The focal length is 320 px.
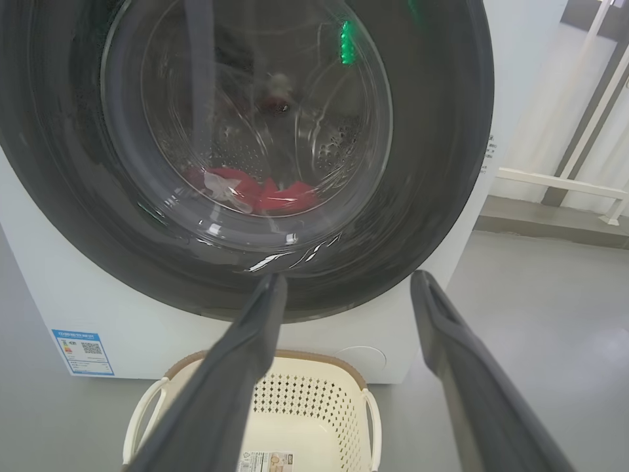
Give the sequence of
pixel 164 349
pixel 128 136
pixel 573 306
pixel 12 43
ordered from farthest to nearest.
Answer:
pixel 573 306 > pixel 164 349 > pixel 128 136 > pixel 12 43

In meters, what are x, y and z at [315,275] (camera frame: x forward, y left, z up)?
(0.396, -0.002, -0.049)

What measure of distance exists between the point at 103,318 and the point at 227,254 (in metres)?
0.230

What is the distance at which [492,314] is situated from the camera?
82.1 centimetres

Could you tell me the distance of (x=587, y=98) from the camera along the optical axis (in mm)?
1088

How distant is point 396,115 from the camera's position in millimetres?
313

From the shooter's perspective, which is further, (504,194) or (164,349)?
(504,194)

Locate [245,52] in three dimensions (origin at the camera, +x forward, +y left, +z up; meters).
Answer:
(0.346, 0.075, 0.200)

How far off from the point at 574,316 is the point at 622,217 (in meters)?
0.935

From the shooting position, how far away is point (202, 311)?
0.434 m

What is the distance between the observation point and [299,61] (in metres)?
0.342

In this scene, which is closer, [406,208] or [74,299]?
[406,208]

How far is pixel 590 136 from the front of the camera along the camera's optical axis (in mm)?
1160

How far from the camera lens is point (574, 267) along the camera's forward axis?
3.492 ft

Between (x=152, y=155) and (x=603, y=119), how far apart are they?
1.576 meters

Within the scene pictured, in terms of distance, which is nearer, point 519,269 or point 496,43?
point 496,43

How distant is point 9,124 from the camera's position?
0.959 feet

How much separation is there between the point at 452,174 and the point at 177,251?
1.086 feet

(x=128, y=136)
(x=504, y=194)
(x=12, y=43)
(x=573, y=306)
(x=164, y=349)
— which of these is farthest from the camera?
(x=504, y=194)

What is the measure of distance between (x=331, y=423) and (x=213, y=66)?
0.547m

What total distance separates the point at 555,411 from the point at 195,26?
0.883m

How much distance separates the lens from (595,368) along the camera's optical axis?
69.3 cm

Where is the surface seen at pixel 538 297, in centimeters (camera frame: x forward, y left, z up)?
(89.9, -68.5, -19.2)
